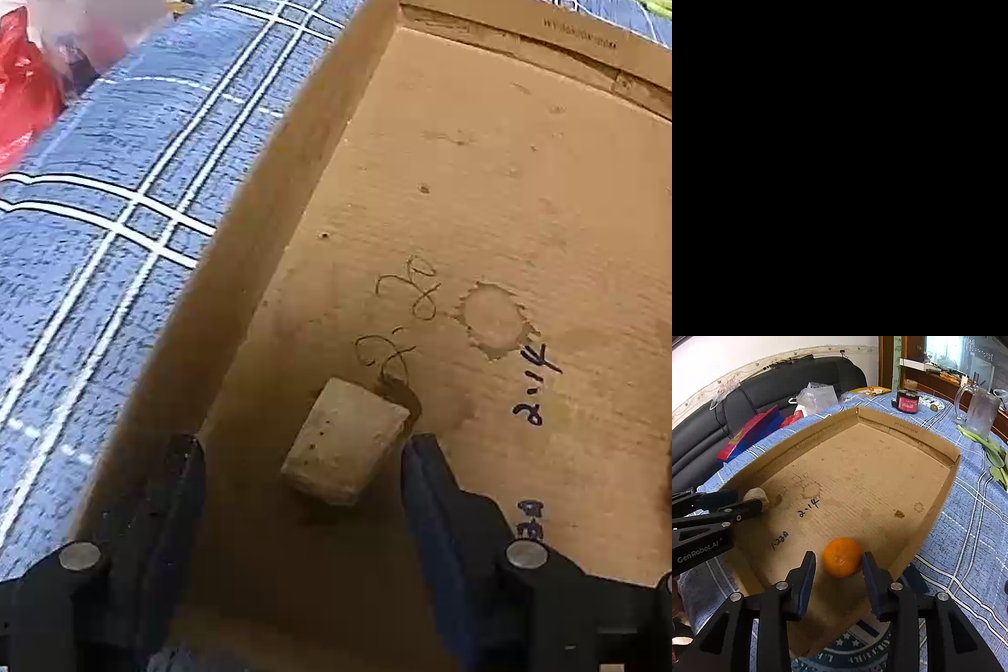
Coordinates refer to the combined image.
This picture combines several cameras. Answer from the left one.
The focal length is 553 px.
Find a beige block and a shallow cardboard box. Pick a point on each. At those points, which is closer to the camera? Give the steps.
Beige block: at (348, 455), depth ≈ 12.1 cm
Shallow cardboard box: at (557, 32), depth ≈ 24.6 cm
Compare the depths: 12.1 < 24.6
Closer: beige block
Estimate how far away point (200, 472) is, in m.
0.108
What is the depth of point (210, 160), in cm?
19.9
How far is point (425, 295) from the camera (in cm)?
17.4
